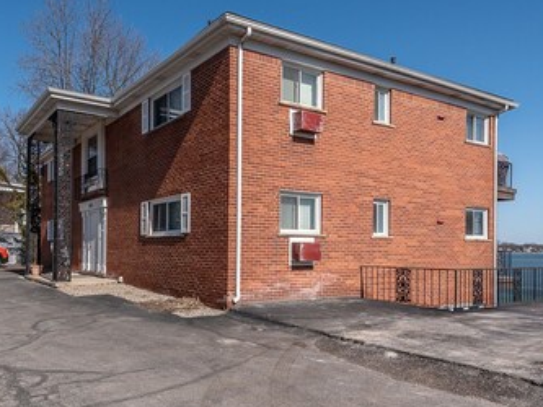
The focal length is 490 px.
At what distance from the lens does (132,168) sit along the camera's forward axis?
50.0ft

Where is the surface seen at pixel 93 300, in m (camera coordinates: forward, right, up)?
(11.96, -4.52, -2.47)

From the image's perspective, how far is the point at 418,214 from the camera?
48.6 ft

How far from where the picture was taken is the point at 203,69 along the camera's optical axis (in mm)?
12197

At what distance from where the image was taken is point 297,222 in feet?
39.3

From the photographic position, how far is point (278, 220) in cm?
1153

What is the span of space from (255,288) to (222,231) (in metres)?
1.48

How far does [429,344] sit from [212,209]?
5.81 m

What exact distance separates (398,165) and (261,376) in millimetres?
9905

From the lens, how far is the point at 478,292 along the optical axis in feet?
53.2

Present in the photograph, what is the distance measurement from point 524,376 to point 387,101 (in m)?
10.1

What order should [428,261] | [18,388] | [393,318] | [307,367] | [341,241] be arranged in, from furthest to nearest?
1. [428,261]
2. [341,241]
3. [393,318]
4. [307,367]
5. [18,388]

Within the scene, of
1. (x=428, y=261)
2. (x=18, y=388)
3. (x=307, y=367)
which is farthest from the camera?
(x=428, y=261)

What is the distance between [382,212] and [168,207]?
5.90 m

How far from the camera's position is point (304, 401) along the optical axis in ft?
15.9

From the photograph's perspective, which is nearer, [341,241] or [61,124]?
[341,241]

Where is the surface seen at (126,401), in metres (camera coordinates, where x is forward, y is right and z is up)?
(4.64, -1.45, -1.98)

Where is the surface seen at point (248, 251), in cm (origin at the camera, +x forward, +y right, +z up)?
(1097, -54, -110)

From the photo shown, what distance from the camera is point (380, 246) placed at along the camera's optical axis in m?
13.6

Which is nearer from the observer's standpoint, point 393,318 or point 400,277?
point 393,318

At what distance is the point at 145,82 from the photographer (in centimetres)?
1418

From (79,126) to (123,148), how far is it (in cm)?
346
